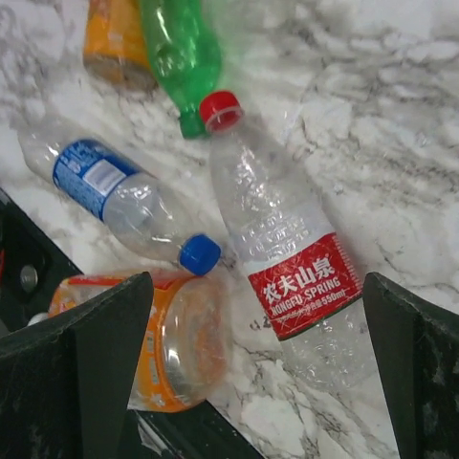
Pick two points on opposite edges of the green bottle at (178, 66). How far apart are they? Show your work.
Physical span ≈ 5.7 cm
Edges: (153, 72), (221, 57)
Apparent span = sqrt((221 - 153)^2 + (72 - 57)^2) = 70 px
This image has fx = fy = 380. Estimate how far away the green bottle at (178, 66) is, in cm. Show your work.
Depth = focal length * physical span / apparent span = 380 * 5.7 / 70 = 30.9 cm
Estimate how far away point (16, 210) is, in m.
0.445
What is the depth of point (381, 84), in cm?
27.4
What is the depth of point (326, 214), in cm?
28.9
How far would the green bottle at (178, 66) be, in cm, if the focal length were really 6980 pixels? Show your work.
Depth = focal length * physical span / apparent span = 6980 * 5.7 / 70 = 568.4 cm
